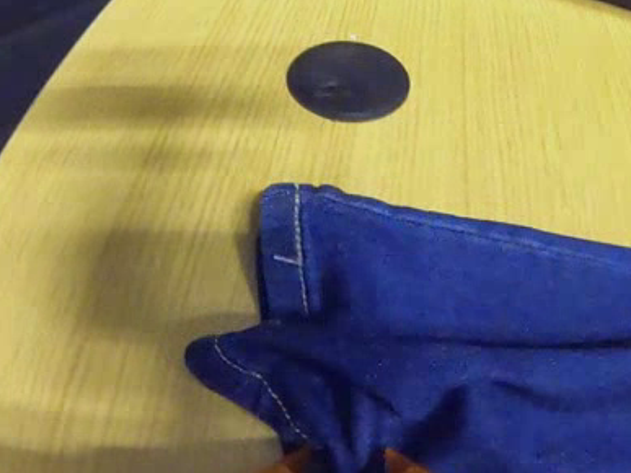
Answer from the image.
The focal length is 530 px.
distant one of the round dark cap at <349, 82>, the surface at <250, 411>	round dark cap at <349, 82>
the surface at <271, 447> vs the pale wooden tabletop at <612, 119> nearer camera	surface at <271, 447>
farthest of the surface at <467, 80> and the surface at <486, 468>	surface at <467, 80>
